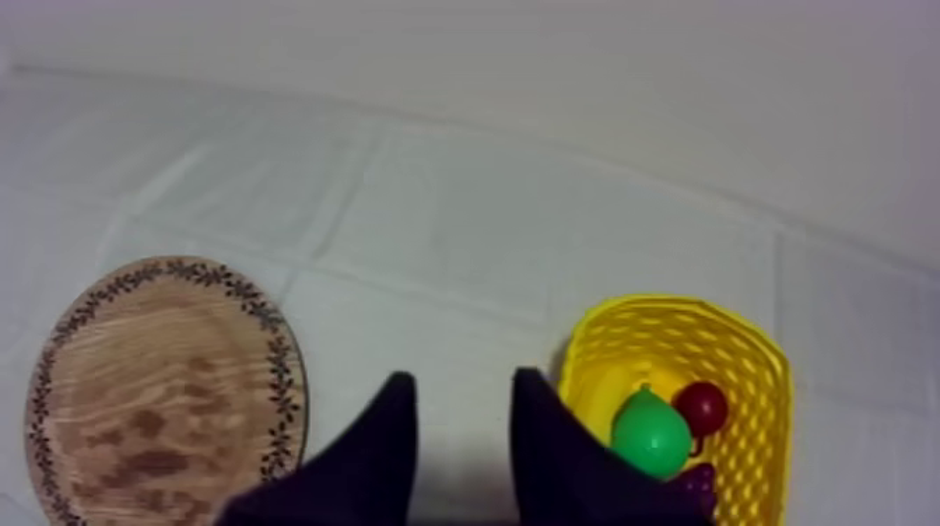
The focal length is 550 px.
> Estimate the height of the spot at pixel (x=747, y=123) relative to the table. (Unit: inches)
It's 4 inches up.
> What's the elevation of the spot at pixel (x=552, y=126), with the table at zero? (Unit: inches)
It's 1 inch up.
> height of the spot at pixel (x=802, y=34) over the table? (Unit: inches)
It's 8 inches up.
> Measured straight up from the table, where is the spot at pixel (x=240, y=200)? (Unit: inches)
It's 0 inches up.
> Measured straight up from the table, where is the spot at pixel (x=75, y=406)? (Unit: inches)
It's 0 inches up.
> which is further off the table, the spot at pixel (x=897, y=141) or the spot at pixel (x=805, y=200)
It's the spot at pixel (x=897, y=141).
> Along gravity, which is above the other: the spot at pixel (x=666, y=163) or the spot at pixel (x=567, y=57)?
The spot at pixel (x=567, y=57) is higher.
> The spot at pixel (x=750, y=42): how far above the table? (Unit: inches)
It's 7 inches up.
